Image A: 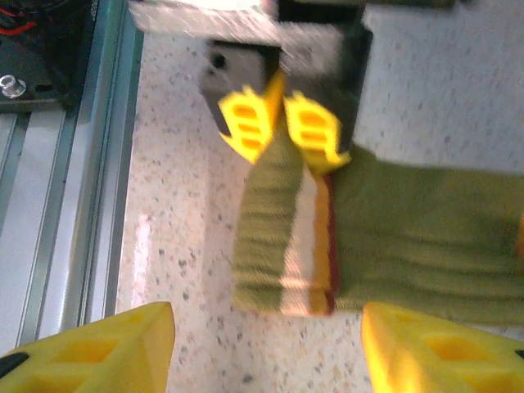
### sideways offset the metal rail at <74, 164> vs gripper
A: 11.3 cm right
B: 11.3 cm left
B

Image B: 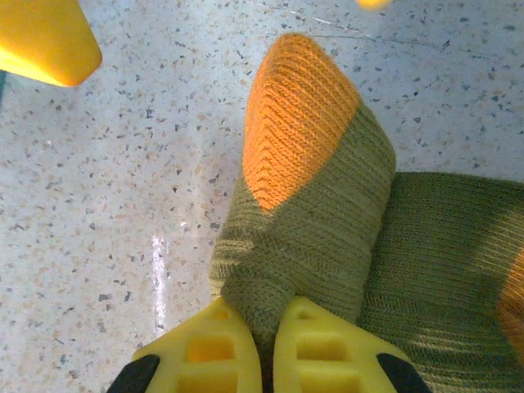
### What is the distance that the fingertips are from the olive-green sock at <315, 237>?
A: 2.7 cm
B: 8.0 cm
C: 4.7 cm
A

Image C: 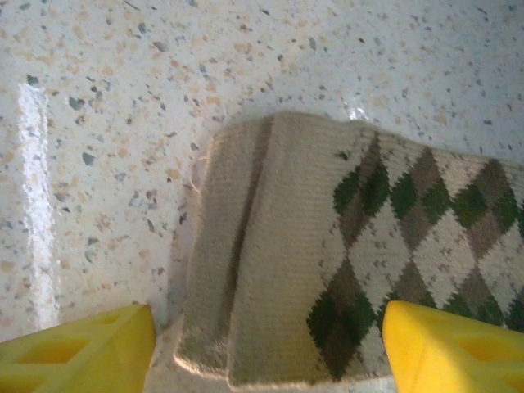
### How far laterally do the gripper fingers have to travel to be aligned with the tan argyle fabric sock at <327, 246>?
1.9 cm right

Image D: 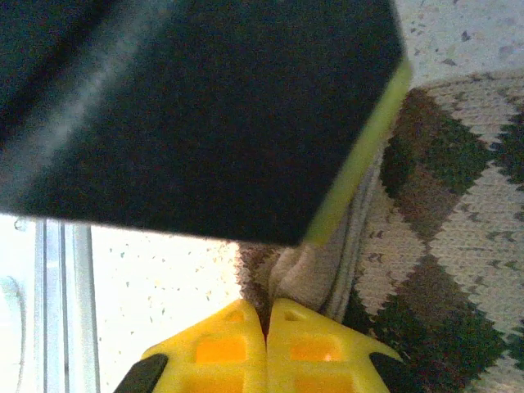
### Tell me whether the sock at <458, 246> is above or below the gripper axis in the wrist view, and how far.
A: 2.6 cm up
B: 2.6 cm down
A

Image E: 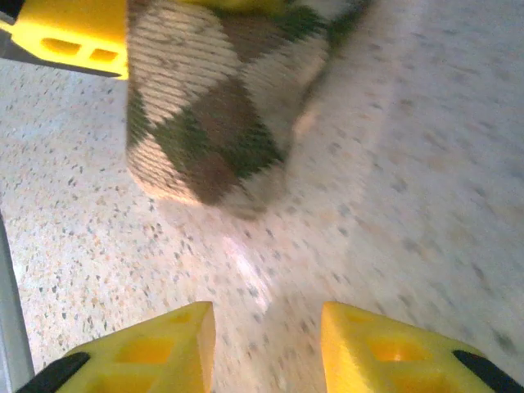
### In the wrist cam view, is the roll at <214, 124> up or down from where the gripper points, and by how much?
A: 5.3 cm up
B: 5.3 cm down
A

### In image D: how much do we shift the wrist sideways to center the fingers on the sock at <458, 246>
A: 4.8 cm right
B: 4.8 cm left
A

